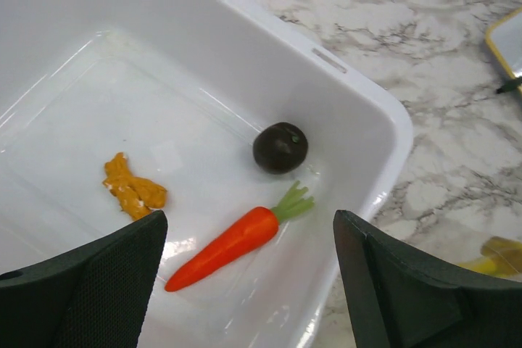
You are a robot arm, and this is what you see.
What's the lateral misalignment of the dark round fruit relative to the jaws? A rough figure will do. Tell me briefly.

Something like 3 centimetres right.

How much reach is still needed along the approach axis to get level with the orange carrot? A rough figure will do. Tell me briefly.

Roughly 10 centimetres.

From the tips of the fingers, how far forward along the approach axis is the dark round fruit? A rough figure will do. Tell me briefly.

18 centimetres in the pointing direction.

